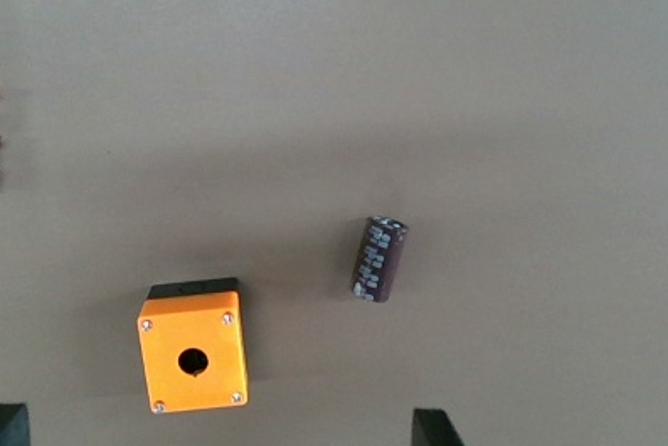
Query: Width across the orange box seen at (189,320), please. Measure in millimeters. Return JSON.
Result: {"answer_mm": 72}
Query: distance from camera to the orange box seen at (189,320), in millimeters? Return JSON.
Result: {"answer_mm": 467}
